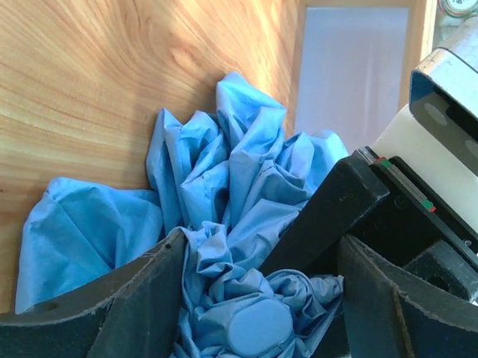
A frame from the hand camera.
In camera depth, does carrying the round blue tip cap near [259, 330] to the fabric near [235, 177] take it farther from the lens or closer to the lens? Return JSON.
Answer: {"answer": "farther"}
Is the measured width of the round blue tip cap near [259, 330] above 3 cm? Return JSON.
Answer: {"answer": false}
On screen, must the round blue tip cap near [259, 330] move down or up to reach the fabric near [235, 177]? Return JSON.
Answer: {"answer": "up"}
